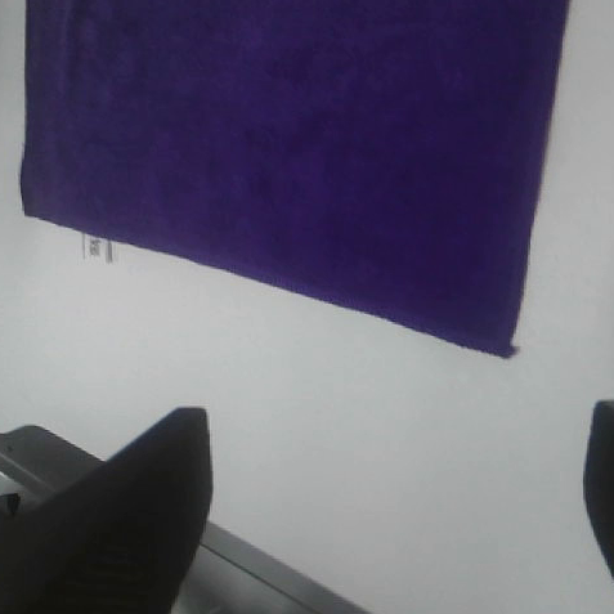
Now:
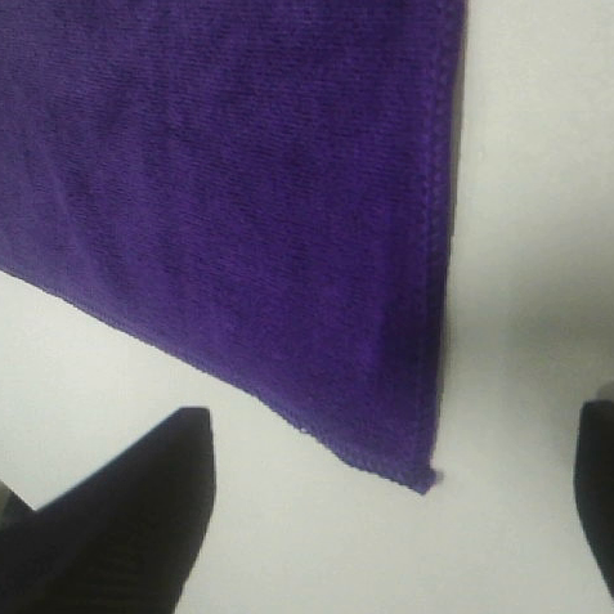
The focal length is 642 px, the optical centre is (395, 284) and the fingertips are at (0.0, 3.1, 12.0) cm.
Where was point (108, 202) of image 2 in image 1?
[286, 195]
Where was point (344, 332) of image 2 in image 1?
[460, 265]
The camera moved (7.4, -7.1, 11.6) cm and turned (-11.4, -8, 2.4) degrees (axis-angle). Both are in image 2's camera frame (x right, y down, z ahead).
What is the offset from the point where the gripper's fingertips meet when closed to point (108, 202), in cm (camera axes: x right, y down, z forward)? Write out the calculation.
Match in image 1: (286, 195)
Lens distortion: small
With the camera's turn undone = (286, 195) rotated by (11.4, 8, -2.4) degrees = (367, 64)
Parallax in x = 367 - 108 = 259 px
Pixels from centre = 367 - 395 = -28 px
Depth = (focal length · move right - pixels from centre · move ahead) / parallax = (642 · 7.4 - (-28) · 11.6) / 259 = (4750.8 - (-324.8)) / 259 = 5075.6 / 259 = 19.6 cm
Right of the camera = (x - centre x) · depth / focal length = (108 - 395) · 19.6 / 642 = -8.8 cm
Down from the camera = (y - centre y) · depth / focal length = (202 - 284) · 19.6 / 642 = -2.5 cm
Offset = (right, down, depth) - fingertips = (-8.8, -2.5, 19.6) - (0.0, 3.1, 12.0) = (-8.8, -5.6, 7.6) cm
Between the fingers? no
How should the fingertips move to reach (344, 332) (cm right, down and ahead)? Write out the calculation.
Match in image 1: (460, 265)
Lens distortion: small
With the camera's turn undone = (460, 265) rotated by (11.4, 8, -2.4) degrees = (552, 128)
Parallax in x = 552 - 344 = 208 px
Pixels from centre = 552 - 395 = 157 px
Depth = (focal length · move right - pixels from centre · move ahead) / parallax = (642 · 7.4 - 157 · 11.6) / 208 = (4750.8 - 1821.2) / 208 = 2929.6 / 208 = 14.1 cm
Right of the camera = (x - centre x) · depth / focal length = (344 - 395) · 14.1 / 642 = -1.1 cm
Down from the camera = (y - centre y) · depth / focal length = (332 - 284) · 14.1 / 642 = 1.1 cm
Offset = (right, down, depth) - fingertips = (-1.1, 1.1, 14.1) - (0.0, 3.1, 12.0) = (-1.1, -2.0, 2.1) cm
Between the fingers? no
